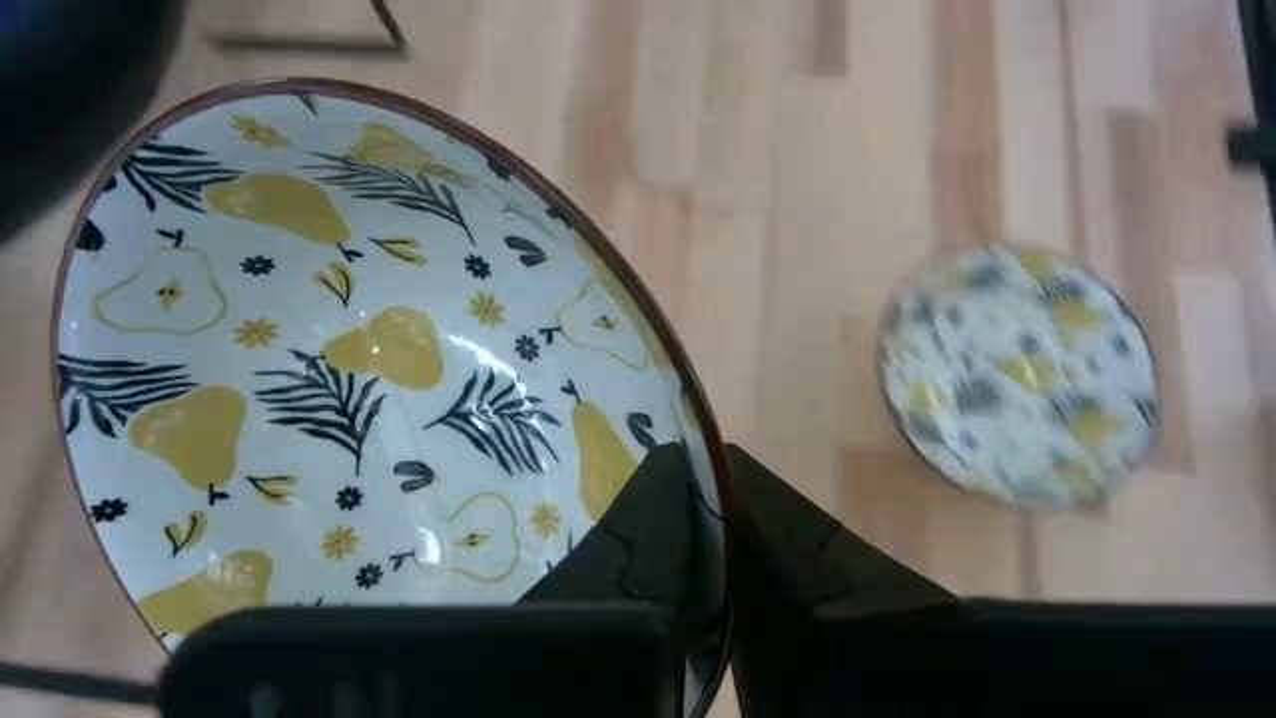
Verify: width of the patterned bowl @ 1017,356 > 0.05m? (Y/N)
Y
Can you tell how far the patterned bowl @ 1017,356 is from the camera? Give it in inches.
13.2
